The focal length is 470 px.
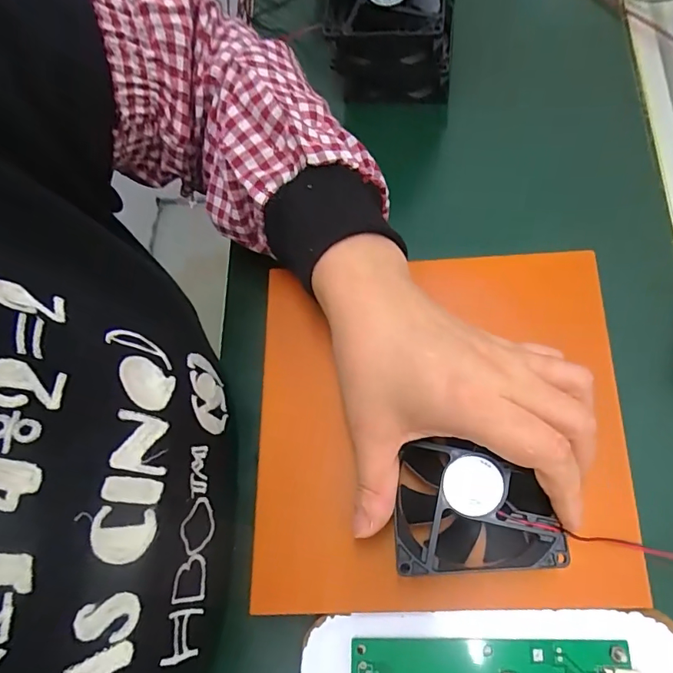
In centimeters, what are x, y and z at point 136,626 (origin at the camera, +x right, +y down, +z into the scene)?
(-8.1, 12.1, 19.2)

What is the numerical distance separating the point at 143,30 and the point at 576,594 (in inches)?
14.10

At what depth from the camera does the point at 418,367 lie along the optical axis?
204 millimetres

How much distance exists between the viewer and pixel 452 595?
22.0 cm

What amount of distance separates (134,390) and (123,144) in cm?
14.2

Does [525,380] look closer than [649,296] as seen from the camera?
Yes

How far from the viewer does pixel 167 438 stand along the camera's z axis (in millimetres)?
226

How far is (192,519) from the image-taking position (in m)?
0.228

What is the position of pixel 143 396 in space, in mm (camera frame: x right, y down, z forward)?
(-84, 29, 222)

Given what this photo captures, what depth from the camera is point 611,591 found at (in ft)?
0.673

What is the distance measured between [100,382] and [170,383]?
35 millimetres

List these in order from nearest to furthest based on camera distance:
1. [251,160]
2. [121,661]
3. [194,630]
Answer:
[121,661], [194,630], [251,160]

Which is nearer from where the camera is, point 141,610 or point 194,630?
point 141,610

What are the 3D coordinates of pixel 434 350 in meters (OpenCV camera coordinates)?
(0.045, 0.008, 0.208)

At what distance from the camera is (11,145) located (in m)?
0.218

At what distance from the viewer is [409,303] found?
22.7 cm

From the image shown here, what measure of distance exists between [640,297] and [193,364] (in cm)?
29.6

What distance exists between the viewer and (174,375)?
0.795 ft

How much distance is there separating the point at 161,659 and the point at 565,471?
19.2 cm

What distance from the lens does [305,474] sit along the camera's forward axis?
0.272 meters

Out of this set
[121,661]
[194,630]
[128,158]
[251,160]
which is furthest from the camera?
[128,158]

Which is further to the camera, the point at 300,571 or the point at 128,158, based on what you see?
the point at 128,158

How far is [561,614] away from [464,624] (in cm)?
4.9
